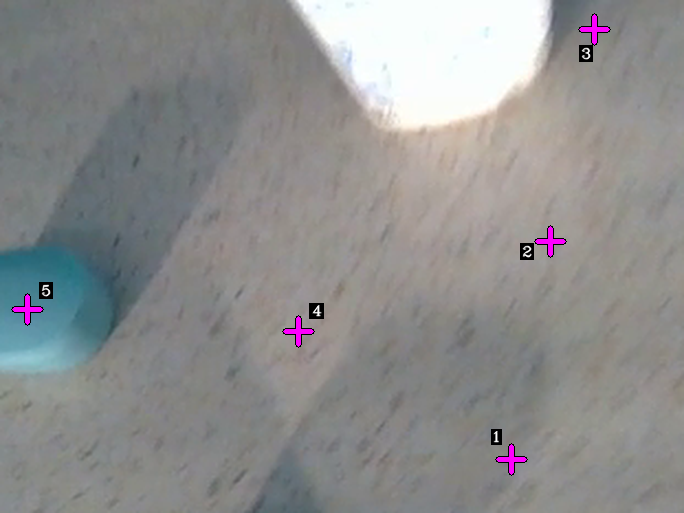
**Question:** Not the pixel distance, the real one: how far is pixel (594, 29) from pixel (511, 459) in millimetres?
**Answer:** 146

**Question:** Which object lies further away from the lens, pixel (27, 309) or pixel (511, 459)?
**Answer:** pixel (27, 309)

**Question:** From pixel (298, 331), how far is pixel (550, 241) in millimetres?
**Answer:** 82

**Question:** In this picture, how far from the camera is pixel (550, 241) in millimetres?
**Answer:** 260

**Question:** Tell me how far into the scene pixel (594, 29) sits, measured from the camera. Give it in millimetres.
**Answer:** 291

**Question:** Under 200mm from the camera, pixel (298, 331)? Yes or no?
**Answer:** No.

